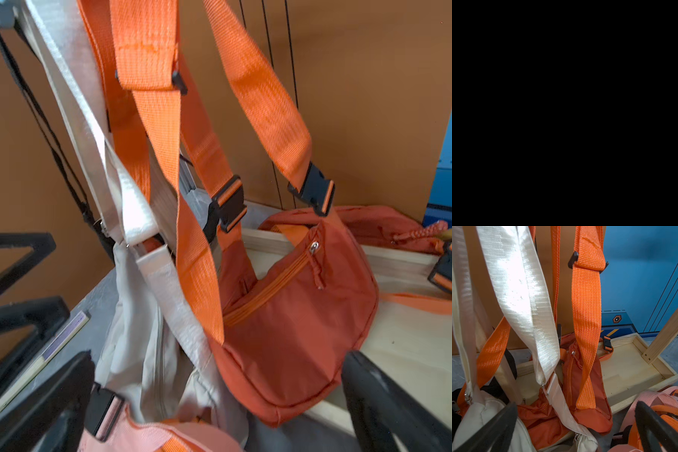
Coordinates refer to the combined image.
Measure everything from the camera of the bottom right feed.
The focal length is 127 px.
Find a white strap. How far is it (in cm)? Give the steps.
Pixel: (521, 294)
Endpoints: (500, 308), (548, 294)
Size in the image = √((548 - 500)² + (308 - 294)²) = 50 px
Real size ≈ 4.9 cm
Distance = focal length · real size / size in the image = 127 · 4.9 / 50 = 12.4 cm
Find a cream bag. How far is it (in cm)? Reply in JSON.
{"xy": [486, 413], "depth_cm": 17.3}
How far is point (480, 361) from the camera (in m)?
0.18
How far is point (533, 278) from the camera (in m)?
0.12
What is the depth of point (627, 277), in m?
0.48
